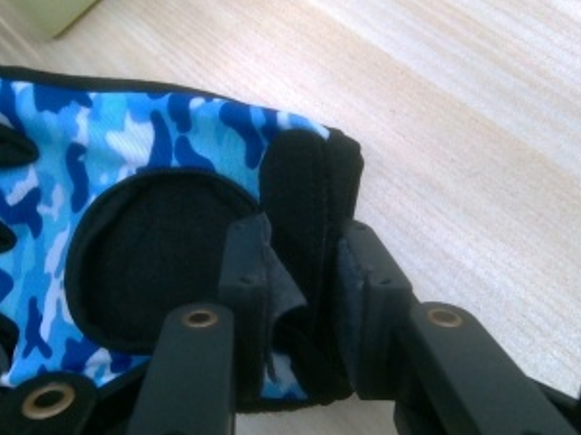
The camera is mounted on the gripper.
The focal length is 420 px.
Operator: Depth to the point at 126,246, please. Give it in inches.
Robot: Estimated at 3.8 inches.
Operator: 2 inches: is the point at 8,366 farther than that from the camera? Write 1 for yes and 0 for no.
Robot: 1
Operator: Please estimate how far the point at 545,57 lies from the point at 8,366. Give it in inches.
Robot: Just about 7.0 inches.
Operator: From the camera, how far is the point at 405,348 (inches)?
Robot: Close to 2.7 inches.
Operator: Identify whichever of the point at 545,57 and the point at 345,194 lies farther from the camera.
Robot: The point at 545,57 is further away.
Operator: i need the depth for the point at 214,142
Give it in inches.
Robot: 3.8 inches.
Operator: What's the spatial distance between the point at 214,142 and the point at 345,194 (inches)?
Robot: Straight line: 1.3 inches.
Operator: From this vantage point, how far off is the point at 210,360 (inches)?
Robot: Close to 2.2 inches.
